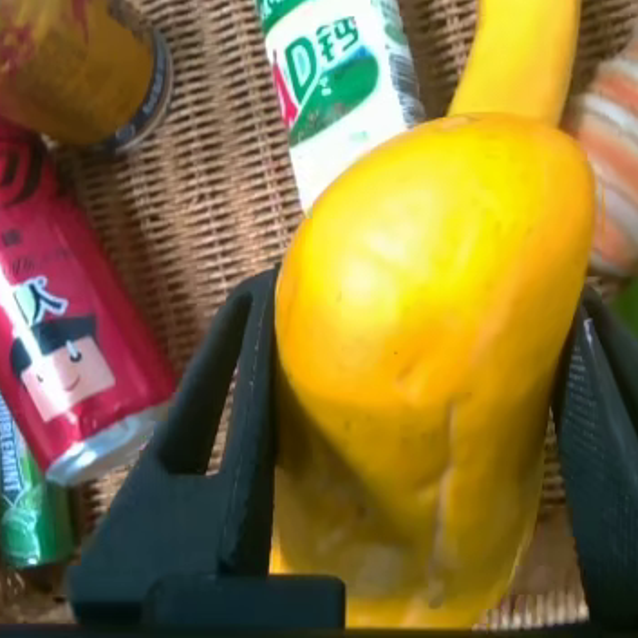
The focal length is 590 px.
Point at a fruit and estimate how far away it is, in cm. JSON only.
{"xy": [425, 349], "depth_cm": 9.7}
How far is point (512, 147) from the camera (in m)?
0.10
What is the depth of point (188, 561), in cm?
7.6
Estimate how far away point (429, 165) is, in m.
0.10
